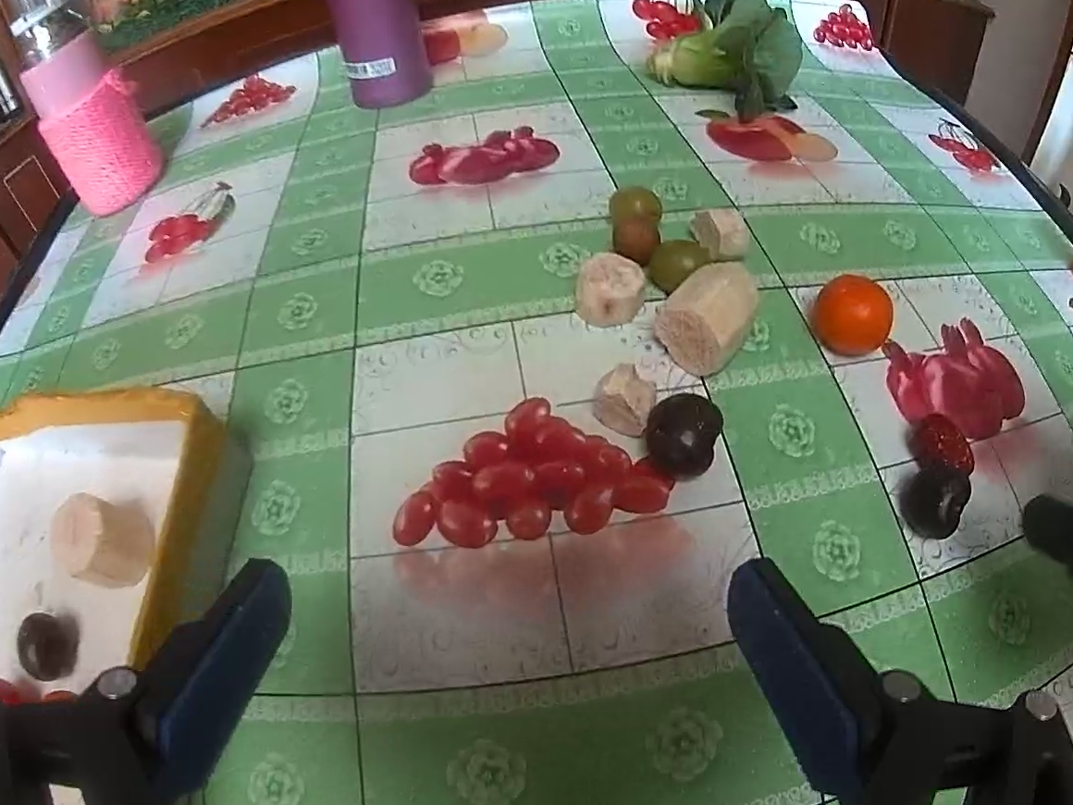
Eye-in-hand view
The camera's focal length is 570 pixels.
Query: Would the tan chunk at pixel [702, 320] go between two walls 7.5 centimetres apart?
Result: yep
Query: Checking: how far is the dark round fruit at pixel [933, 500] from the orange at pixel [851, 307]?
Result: Straight line: 8.2 centimetres.
